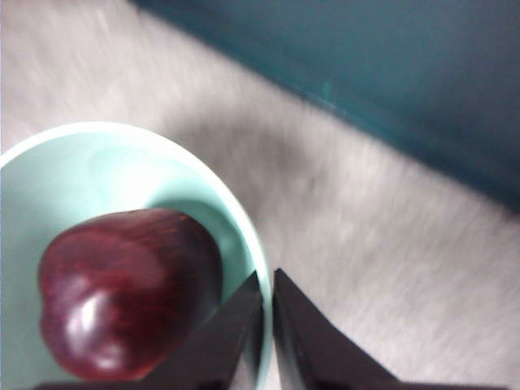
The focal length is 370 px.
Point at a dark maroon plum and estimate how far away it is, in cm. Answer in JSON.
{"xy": [131, 279], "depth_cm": 11.2}
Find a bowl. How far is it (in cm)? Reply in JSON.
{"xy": [75, 172], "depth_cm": 14.5}
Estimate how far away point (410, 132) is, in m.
0.151
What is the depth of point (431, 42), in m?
0.151
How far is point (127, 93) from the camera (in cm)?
18.5
